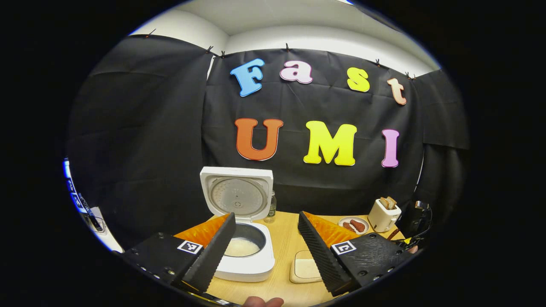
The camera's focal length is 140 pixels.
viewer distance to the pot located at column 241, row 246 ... 41.3 centimetres
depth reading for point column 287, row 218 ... 71.4 centimetres
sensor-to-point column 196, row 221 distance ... 80.8 centimetres
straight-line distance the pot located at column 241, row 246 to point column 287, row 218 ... 36.8 centimetres
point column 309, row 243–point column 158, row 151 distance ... 86.4 centimetres
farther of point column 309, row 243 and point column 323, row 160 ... point column 323, row 160
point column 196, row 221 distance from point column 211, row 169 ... 76.9 centimetres
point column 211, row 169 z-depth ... 40.0 centimetres
